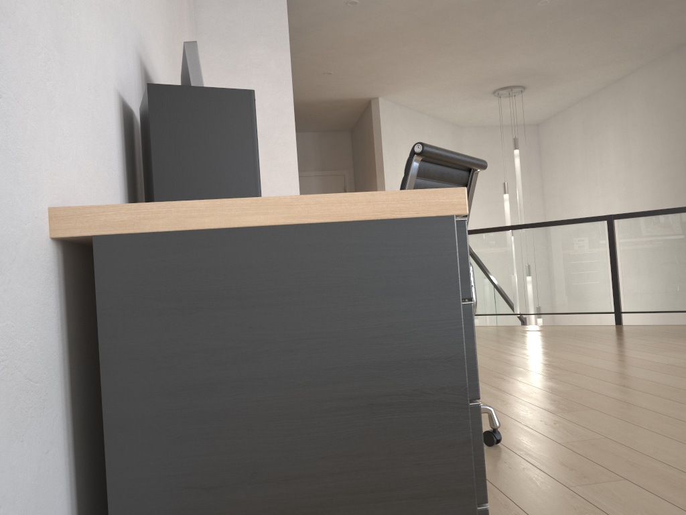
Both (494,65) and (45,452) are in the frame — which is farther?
(494,65)

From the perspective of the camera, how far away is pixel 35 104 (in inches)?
30.9

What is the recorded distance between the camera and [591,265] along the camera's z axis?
18.1ft

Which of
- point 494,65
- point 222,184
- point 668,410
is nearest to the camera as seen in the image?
point 222,184

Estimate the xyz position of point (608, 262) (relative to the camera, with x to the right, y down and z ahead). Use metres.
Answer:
(3.35, 0.06, 7.49)

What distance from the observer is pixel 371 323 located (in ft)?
2.84

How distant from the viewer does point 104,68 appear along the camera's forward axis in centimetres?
120

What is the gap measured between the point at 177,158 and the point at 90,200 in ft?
1.05

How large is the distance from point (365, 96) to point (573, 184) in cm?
327

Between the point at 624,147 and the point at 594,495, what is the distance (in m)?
6.38

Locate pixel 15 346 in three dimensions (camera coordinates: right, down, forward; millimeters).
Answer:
(-368, 100, 668)

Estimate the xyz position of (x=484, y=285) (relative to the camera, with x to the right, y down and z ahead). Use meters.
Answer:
(1.46, 0.29, 6.14)

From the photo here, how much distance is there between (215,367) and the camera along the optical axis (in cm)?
83

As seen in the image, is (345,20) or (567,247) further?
(567,247)

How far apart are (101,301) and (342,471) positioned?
0.41 m

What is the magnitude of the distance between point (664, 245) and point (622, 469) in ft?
13.1

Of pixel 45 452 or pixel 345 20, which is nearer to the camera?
pixel 45 452

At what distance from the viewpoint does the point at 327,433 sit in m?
0.85

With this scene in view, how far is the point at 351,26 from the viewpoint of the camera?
4.99 metres

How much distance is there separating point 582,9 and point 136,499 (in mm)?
5324

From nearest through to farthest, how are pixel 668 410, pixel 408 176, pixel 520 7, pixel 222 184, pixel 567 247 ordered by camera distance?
pixel 222 184
pixel 408 176
pixel 668 410
pixel 520 7
pixel 567 247

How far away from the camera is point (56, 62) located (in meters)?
0.89

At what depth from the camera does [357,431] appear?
2.81 feet
